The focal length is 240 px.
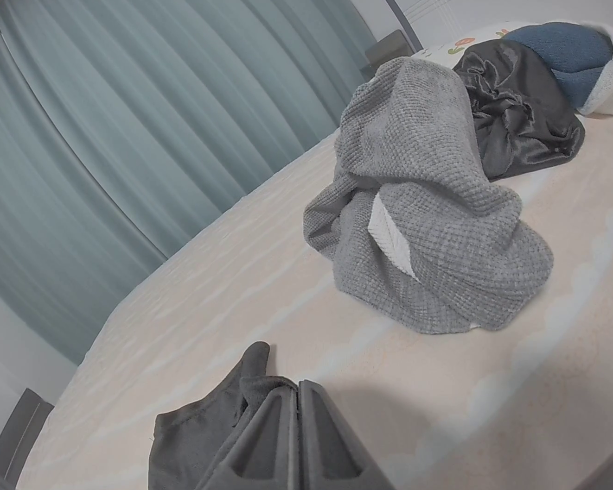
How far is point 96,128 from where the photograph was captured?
0.942 metres

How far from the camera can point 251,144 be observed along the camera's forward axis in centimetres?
119.1

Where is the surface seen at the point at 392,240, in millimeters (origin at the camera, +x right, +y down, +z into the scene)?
(57, -3, 155)

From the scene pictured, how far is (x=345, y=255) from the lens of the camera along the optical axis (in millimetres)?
172

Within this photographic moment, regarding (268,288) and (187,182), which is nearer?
(268,288)

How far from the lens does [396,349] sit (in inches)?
5.09

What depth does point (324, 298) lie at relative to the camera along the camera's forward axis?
0.201 meters

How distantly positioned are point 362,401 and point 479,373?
0.063m

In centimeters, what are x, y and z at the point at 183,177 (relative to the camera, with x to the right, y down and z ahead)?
(-64.5, -36.7, 116.5)

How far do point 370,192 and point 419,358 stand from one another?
14.7 centimetres

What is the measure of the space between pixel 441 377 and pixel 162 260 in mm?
1528

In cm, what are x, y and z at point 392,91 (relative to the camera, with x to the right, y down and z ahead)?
(6.1, -10.7, 14.7)

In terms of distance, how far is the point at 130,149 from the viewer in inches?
40.92

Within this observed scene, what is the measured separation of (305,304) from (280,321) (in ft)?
0.090

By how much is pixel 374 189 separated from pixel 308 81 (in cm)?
125.3

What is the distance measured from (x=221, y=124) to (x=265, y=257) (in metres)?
1.066

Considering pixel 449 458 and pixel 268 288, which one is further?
pixel 268 288

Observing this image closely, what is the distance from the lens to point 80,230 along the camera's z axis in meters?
1.123

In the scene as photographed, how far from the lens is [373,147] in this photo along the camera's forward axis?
0.542 ft

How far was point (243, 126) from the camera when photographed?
114.7 cm

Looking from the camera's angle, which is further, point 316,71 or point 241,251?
point 316,71

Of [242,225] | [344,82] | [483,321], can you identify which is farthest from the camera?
[344,82]

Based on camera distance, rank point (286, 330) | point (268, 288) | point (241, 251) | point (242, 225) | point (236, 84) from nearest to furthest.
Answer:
point (286, 330) → point (268, 288) → point (241, 251) → point (242, 225) → point (236, 84)
